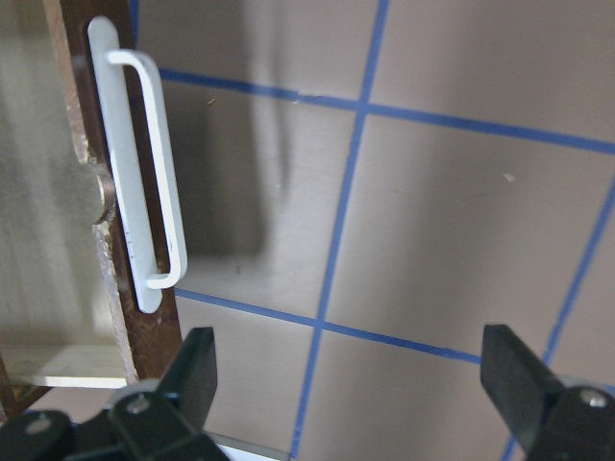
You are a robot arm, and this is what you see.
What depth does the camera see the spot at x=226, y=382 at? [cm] Around 56.3 centimetres.
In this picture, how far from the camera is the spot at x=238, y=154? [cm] Around 46.6 centimetres.
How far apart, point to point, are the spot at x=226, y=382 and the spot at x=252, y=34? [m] Around 0.405 metres.
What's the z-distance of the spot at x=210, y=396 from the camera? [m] Around 0.134 metres.
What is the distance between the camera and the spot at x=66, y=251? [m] Around 0.371 metres.
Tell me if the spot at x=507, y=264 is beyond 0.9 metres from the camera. No.
